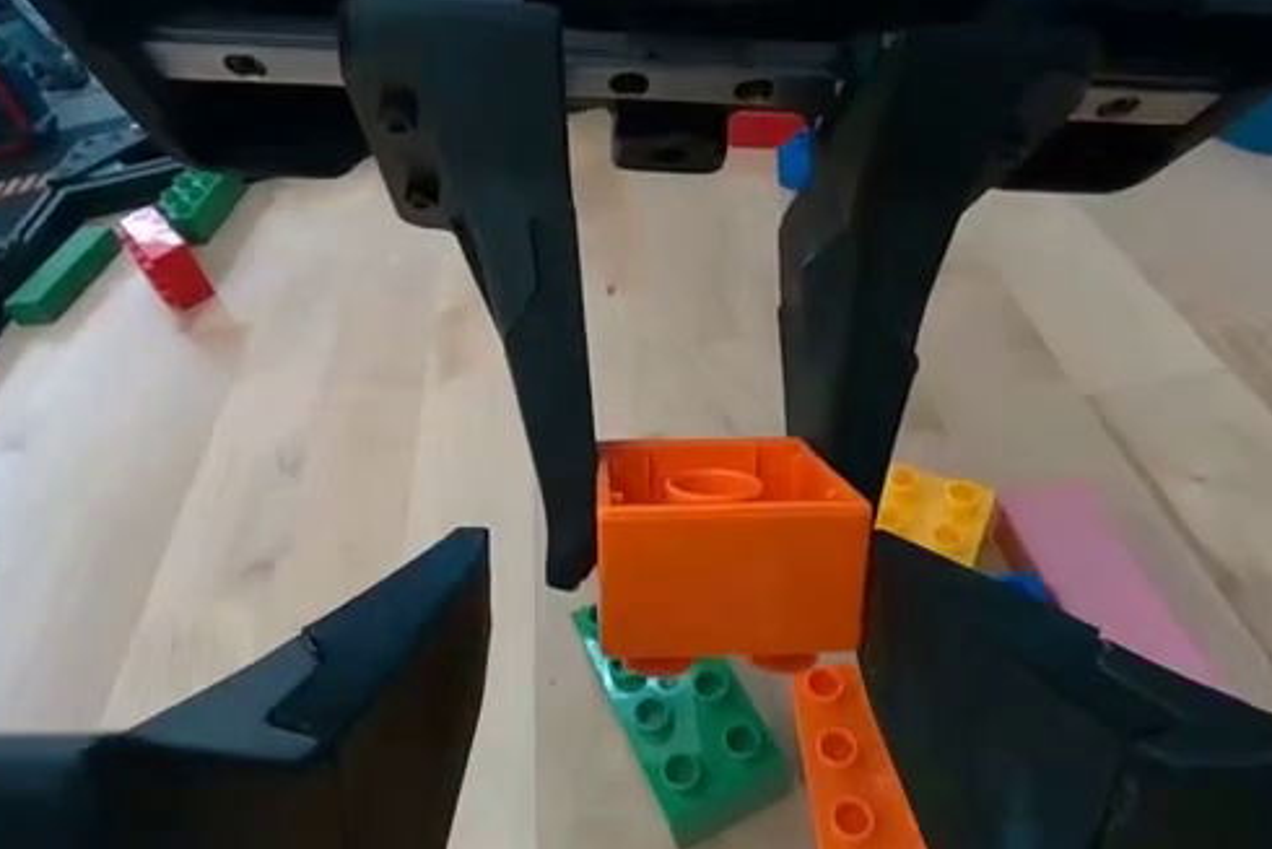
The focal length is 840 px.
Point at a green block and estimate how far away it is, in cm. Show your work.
Location: (704, 749)
Edge pixels: (626, 732), (736, 679)
Size in the image = √((736 − 626)² + (732 − 679)²) = 122 px
True size ≈ 3.0 cm
Depth = focal length × true size ÷ size in the image = 840 × 3.0 ÷ 122 = 20.7 cm
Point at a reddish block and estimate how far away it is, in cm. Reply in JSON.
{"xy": [167, 260], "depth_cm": 42.2}
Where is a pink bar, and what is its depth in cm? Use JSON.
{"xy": [1057, 533], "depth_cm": 22.9}
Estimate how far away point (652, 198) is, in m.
0.421
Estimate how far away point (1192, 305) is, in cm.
29.9
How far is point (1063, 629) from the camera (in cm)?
7.5
